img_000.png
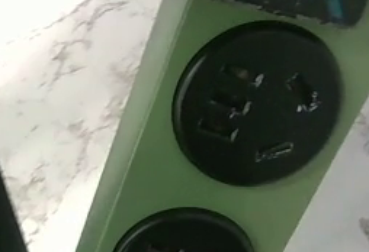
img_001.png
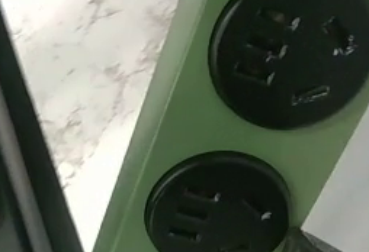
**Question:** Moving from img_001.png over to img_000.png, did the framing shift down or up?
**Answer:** up

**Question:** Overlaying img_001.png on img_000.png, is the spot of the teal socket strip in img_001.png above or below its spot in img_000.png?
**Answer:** above

